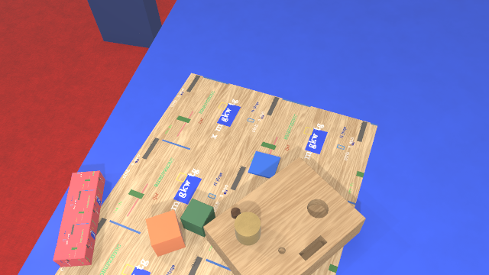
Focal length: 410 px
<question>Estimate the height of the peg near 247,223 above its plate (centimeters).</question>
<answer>Approximately 3.5 cm</answer>
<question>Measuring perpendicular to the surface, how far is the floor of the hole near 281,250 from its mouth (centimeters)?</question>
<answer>Approximately 0.7 cm</answer>
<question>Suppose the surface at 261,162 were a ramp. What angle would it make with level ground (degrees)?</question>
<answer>Approximately 0°</answer>
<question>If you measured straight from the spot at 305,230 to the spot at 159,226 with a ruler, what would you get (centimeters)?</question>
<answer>Approximately 23.1 cm</answer>
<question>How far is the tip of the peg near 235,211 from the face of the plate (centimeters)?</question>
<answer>Approximately 1.1 cm</answer>
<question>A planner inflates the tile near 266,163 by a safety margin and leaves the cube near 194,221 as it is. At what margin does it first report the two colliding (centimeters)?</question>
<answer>Approximately 10.6 cm</answer>
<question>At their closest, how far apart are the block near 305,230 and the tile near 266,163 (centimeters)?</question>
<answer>Approximately 1.8 cm</answer>
